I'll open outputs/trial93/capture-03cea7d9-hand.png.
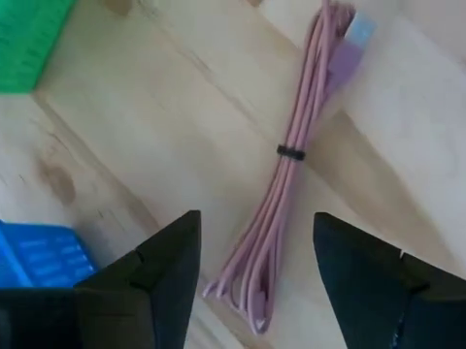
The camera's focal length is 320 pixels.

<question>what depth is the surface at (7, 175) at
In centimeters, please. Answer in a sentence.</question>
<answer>From the viewpoint of this photo, the surface at (7, 175) is 21cm away.</answer>
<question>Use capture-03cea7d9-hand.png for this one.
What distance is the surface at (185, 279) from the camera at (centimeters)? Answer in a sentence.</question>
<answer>The camera's distance to the surface at (185, 279) comes out to 8cm.</answer>
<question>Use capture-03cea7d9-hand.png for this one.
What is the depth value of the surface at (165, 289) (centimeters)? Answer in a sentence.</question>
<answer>The estimated depth of the surface at (165, 289) from the camera is 7cm.</answer>
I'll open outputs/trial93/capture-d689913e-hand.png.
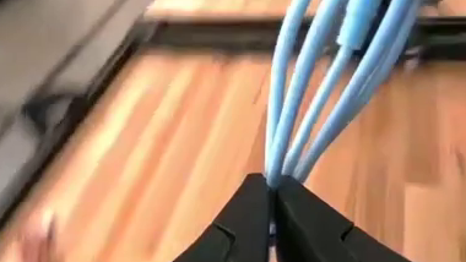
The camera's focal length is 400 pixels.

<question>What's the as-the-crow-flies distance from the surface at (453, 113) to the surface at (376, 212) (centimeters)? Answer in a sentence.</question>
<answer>The segment joining the surface at (453, 113) and the surface at (376, 212) has a length of 17cm.</answer>
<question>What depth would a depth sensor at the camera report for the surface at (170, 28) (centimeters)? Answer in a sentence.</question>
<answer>Looking through the camera, the surface at (170, 28) is about 69cm away.</answer>
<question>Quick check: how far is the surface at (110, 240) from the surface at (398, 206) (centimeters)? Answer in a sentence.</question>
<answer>As the crow flies, the surface at (110, 240) to the surface at (398, 206) is 29cm.</answer>
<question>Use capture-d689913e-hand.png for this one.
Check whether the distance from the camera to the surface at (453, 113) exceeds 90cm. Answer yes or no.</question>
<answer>No</answer>
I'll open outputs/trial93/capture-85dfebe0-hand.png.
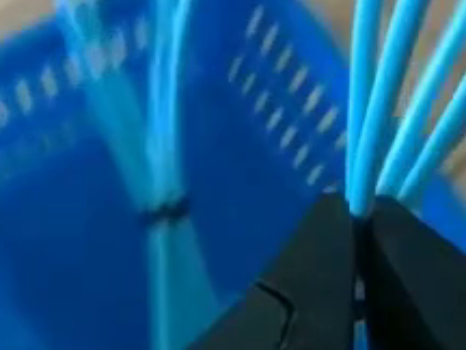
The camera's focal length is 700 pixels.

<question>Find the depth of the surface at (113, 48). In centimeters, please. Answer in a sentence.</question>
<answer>As far as I can tell, the surface at (113, 48) is 18cm from the camera.</answer>
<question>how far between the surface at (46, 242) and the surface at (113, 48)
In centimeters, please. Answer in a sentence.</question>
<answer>The surface at (46, 242) and the surface at (113, 48) are 6cm apart.</answer>
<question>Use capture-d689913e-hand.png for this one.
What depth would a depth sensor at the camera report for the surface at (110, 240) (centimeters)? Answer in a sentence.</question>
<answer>The camera's distance to the surface at (110, 240) comes out to 41cm.</answer>
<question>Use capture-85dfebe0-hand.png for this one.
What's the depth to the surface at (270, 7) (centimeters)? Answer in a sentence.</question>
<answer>The surface at (270, 7) lies at roughly 19cm from the camera.</answer>
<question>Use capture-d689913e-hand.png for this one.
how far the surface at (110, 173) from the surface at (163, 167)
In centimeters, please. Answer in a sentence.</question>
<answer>The distance separating the surface at (110, 173) and the surface at (163, 167) is roughly 7cm.</answer>
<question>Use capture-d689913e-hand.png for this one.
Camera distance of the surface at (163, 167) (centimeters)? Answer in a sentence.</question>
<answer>From where the picture was taken, the surface at (163, 167) is about 47cm away.</answer>
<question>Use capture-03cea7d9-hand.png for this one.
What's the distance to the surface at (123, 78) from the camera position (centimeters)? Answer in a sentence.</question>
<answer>The surface at (123, 78) has a depth from the camera of 19cm.</answer>
